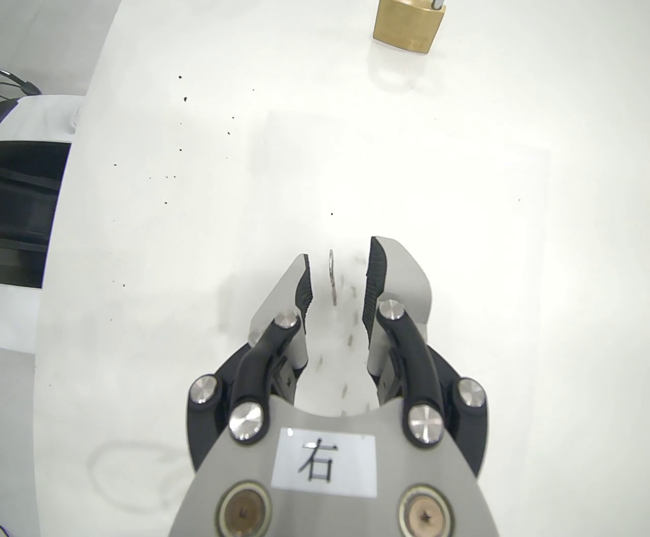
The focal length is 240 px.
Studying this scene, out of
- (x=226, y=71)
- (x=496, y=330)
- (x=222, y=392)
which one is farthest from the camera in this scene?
(x=226, y=71)

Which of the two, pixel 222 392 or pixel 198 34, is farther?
pixel 198 34

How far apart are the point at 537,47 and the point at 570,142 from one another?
0.084m

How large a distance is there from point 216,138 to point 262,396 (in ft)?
0.537

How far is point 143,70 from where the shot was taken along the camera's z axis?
168 mm

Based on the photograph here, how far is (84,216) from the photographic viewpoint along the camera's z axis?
0.152 metres

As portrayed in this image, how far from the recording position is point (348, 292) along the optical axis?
14.6 centimetres

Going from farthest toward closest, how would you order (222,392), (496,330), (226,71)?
(226,71) → (496,330) → (222,392)

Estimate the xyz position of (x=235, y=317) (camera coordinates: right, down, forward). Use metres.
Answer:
(-0.057, 0.036, 0.144)

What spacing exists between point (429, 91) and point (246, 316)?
7.60 inches

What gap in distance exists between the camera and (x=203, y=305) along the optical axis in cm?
14.5

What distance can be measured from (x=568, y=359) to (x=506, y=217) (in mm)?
96

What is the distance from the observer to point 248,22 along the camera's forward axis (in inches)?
6.86

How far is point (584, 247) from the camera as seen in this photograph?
0.508 ft

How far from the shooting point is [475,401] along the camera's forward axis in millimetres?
63

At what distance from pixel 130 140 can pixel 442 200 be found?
21.6 cm

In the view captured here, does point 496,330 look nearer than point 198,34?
Yes

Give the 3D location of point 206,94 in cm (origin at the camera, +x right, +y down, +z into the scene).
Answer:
(-8.8, -11.4, 16.5)

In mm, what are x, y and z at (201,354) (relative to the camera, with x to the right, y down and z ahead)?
(-77, 58, 141)

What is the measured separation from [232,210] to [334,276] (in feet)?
0.253

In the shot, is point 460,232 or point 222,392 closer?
point 222,392

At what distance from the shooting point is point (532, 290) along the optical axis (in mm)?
150

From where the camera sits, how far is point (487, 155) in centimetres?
16.1
